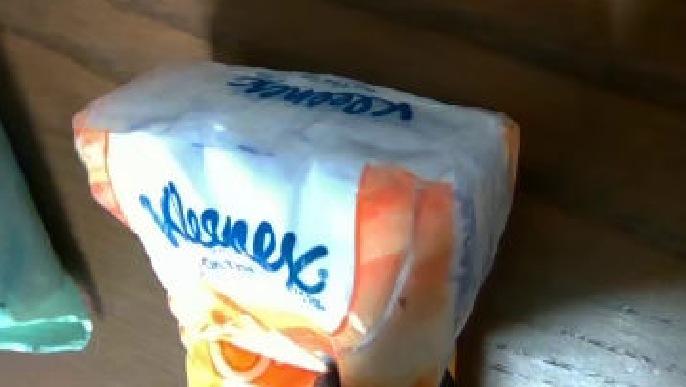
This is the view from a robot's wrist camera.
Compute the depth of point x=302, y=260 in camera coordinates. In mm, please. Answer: Approximately 69 millimeters.
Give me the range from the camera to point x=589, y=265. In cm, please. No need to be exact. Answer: It's about 8 centimeters away.
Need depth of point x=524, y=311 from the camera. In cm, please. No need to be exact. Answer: Somewhere near 9 centimeters.
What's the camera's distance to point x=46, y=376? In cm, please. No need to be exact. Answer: 19 centimeters or so.
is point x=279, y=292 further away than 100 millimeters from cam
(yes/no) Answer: no
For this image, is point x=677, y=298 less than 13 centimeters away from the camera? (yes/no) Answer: yes
